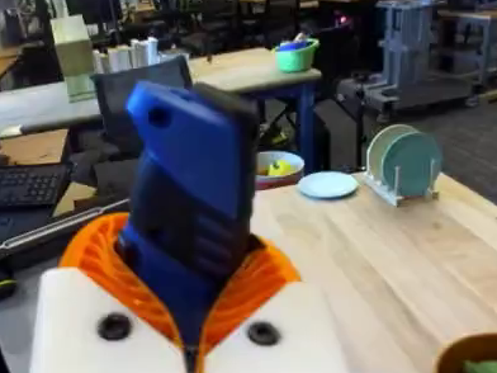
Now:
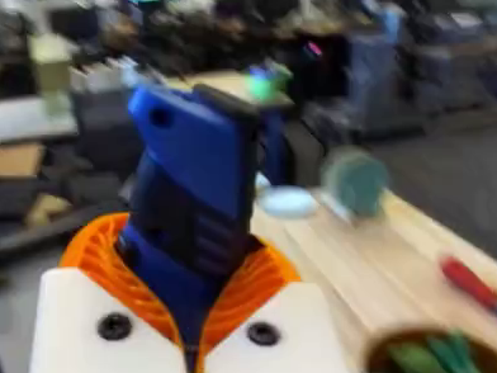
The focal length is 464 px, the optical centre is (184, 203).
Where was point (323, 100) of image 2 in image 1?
[355, 72]
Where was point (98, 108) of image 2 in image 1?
[122, 90]
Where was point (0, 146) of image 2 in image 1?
[26, 133]
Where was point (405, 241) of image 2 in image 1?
[462, 227]
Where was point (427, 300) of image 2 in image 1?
[494, 296]
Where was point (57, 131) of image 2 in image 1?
[82, 116]
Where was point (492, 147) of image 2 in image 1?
out of view
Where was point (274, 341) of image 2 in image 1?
on the gripper
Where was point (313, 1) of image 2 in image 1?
out of view
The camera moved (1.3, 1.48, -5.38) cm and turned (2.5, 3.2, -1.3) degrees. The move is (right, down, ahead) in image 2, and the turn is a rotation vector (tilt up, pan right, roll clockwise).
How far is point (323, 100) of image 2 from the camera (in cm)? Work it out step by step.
Same point in image 1: (355, 72)
Lens distortion: small
Without the rotation = (355, 72) rotated by (-2.5, -3.2, 1.3) degrees = (327, 99)
Shift in x = 327 - 323 = 4 px, too small to triangulate
Depth: about 439.8 cm
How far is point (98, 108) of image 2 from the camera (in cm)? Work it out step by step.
Same point in image 1: (122, 90)
Lens distortion: small
Without the rotation = (122, 90) rotated by (-2.5, -3.2, 1.3) degrees = (98, 109)
Shift in y = 109 - 108 = 1 px, too small to triangulate
Depth: about 218.5 cm
